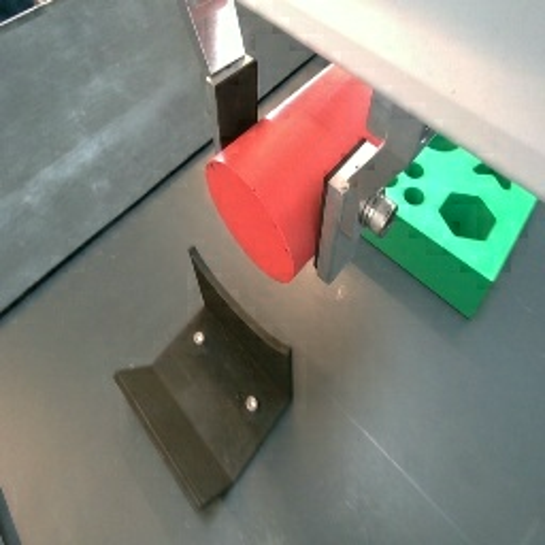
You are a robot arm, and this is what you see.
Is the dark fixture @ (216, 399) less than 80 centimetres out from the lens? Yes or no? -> Yes
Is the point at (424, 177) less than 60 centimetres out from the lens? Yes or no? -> Yes
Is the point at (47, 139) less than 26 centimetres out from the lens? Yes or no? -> No
